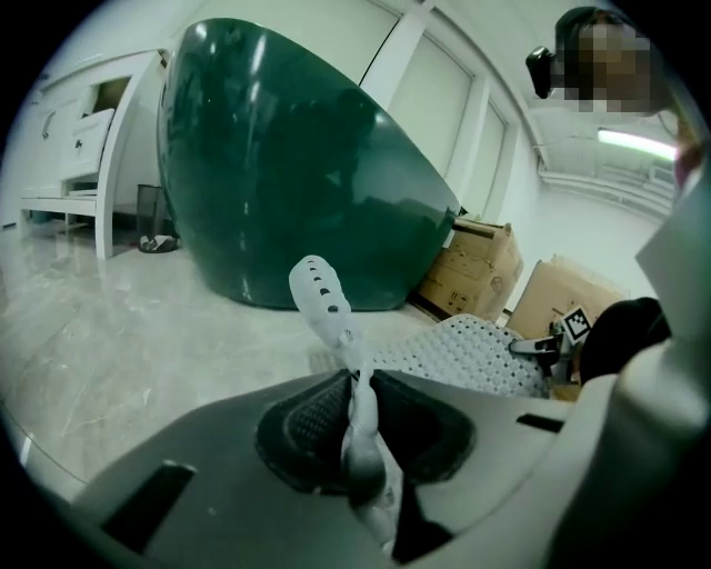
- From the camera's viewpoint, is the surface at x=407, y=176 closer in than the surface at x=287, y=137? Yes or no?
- No.
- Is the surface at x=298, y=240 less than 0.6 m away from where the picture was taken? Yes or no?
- Yes.
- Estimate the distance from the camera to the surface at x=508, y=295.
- Estimated at 0.890 m.
